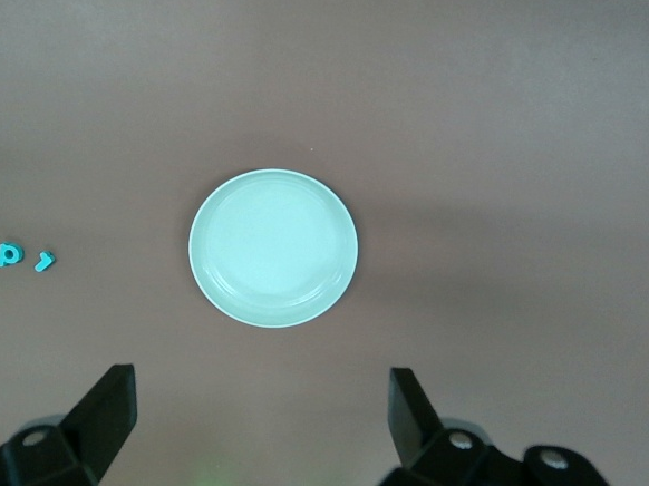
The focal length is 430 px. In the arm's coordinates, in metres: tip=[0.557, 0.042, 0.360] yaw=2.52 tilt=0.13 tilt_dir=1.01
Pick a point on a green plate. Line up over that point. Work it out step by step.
Green plate: at (272, 248)
Spot straight below the gripper: (279, 196)
Error right in the image ~ -0.011 m
Error up in the image ~ -0.065 m
Image right, in the arm's axes = (cos(yaw), sin(yaw)) = (cos(2.52), sin(2.52)) = (-0.813, 0.582)
Image up, in the arm's axes = (-sin(yaw), cos(yaw)) = (-0.582, -0.813)
Move = error right * image right + error up * image up = -0.011 * (-0.813, 0.582) + (-0.065) * (-0.582, -0.813) = (0.047, 0.046) m
Target = tip + move = (0.557, 0.042) + (0.047, 0.046) = (0.604, 0.088) m
Length of the move = sqrt(0.047**2 + 0.046**2) = 0.066 m
Lined up before moving (within 0.02 m)? 0.066 >= 0.02, so no
